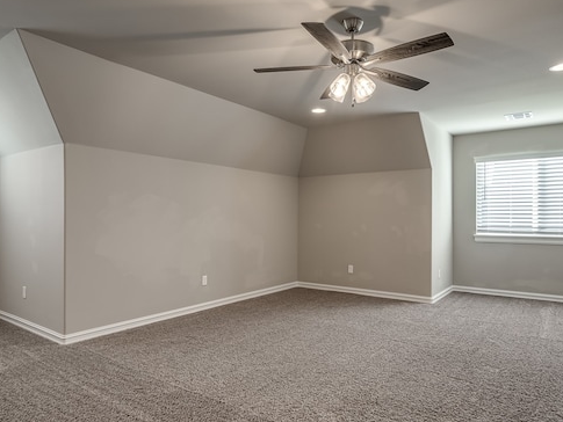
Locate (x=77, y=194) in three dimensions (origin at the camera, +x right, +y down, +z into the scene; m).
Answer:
(-1.94, -0.15, 3.91)

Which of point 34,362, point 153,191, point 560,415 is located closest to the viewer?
point 560,415

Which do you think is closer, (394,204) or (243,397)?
(243,397)

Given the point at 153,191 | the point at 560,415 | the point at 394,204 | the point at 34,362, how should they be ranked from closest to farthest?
the point at 560,415, the point at 34,362, the point at 153,191, the point at 394,204

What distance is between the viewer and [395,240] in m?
5.73

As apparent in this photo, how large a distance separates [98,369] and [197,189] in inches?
99.7

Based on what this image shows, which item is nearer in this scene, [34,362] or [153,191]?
[34,362]

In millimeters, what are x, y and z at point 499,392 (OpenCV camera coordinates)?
(1486, 1236, 2581)

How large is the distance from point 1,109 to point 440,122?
5095 mm

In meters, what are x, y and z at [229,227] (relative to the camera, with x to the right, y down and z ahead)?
(-0.71, 0.24, 5.53)

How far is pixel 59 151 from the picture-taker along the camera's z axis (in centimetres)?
390

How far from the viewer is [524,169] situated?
5.72 m

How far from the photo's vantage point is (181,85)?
414cm

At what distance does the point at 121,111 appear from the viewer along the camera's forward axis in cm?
398

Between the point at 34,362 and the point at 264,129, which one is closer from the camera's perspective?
the point at 34,362

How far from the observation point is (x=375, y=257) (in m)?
5.91

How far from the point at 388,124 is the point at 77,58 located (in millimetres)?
3602

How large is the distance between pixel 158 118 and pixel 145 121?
0.44ft

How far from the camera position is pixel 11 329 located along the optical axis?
13.9 ft

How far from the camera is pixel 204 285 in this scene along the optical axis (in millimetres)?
5141

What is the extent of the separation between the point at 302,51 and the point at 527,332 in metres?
3.53

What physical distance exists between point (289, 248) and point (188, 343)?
3.15 metres

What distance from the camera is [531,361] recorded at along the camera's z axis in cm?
315
